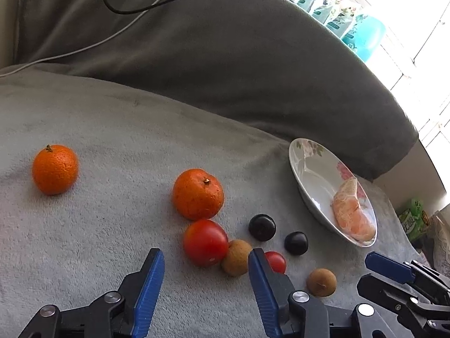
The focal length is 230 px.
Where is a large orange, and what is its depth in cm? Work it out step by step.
Pixel: (197, 194)
Edge pixels: (175, 181), (219, 209)
Apparent size = sqrt((219 - 175)**2 + (209 - 181)**2) = 52 px
Physical size ~ 3.9 cm
Depth = focal length * physical size / apparent size = 230 * 3.9 / 52 = 17.2 cm
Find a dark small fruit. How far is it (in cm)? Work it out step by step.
Pixel: (261, 227)
Edge pixels: (252, 217), (272, 237)
Apparent size = sqrt((272 - 252)**2 + (237 - 217)**2) = 28 px
Physical size ~ 2.5 cm
Depth = focal length * physical size / apparent size = 230 * 2.5 / 28 = 20.5 cm
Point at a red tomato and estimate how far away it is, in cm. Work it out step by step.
Pixel: (203, 239)
Edge pixels: (188, 226), (221, 259)
Apparent size = sqrt((221 - 188)**2 + (259 - 226)**2) = 47 px
Physical size ~ 3.2 cm
Depth = focal length * physical size / apparent size = 230 * 3.2 / 47 = 15.7 cm
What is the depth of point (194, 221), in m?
0.178
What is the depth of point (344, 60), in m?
0.257
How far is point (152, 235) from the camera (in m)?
0.156
